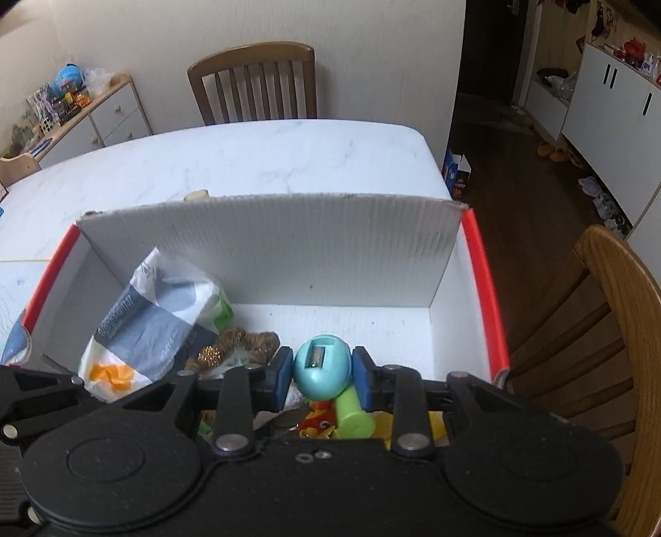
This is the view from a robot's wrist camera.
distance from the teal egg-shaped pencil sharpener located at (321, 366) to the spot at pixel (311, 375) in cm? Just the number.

0.6

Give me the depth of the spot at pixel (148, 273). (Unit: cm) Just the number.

17.5

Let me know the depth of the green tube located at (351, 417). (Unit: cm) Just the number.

10.8

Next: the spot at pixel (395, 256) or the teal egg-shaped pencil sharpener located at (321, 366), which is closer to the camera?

teal egg-shaped pencil sharpener located at (321, 366)

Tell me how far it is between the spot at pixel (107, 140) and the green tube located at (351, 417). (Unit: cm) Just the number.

123.9

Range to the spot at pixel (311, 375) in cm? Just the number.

12.1

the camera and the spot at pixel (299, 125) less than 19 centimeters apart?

no

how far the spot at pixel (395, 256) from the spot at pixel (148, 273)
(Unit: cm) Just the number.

15.9

